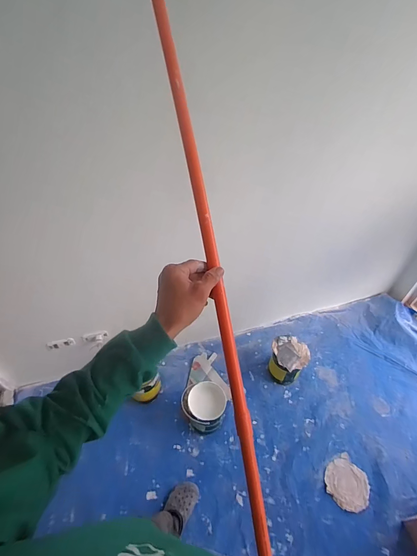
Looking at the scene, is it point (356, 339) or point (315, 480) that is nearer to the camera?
point (315, 480)

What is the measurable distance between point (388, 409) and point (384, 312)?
22.83 inches

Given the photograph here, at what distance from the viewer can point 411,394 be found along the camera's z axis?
160.5 centimetres

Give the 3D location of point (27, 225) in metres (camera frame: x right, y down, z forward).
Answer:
(-0.712, -0.206, 1.224)

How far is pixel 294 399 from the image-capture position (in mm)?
1565

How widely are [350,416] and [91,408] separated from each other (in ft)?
4.986

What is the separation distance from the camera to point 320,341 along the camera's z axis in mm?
1788

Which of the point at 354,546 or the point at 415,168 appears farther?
the point at 415,168

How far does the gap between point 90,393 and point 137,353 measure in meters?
0.076

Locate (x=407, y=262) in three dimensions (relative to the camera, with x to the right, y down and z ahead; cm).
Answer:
(114.9, -8.7, 179.4)

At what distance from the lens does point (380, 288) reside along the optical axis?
1.907m

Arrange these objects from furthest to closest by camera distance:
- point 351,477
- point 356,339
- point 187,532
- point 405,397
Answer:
point 356,339
point 405,397
point 351,477
point 187,532

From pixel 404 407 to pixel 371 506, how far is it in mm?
513

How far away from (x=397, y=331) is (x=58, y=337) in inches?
71.46

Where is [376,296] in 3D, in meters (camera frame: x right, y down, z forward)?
(1.059, 0.118, 1.959)

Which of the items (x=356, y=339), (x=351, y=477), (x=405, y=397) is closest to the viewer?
(x=351, y=477)

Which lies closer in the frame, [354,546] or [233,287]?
[354,546]

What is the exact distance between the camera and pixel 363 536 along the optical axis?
1238 mm

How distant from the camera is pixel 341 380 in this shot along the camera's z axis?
165.6cm

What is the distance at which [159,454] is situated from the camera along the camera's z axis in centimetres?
139.1

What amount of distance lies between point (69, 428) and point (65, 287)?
3.684 feet

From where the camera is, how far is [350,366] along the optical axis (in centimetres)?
169.0

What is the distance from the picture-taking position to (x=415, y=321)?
1865 millimetres
